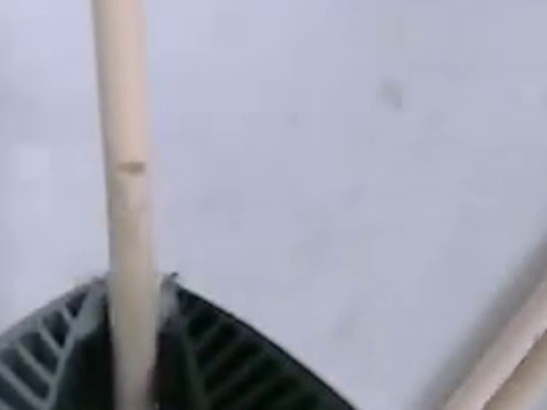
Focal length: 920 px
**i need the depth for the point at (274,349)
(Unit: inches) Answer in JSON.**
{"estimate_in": 4.6}

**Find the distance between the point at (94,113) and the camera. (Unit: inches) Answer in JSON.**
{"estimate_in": 6.3}

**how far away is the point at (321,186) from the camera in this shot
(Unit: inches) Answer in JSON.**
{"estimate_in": 6.6}

